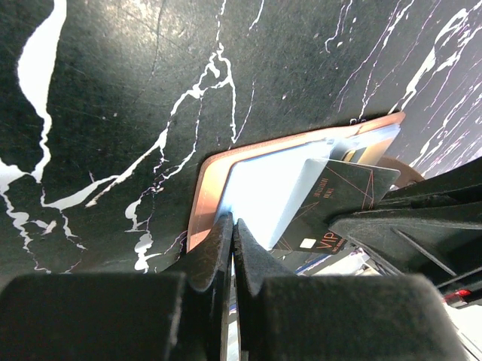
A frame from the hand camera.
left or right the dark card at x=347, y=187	right
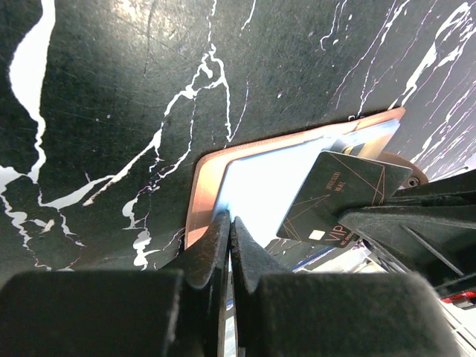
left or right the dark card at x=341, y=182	right
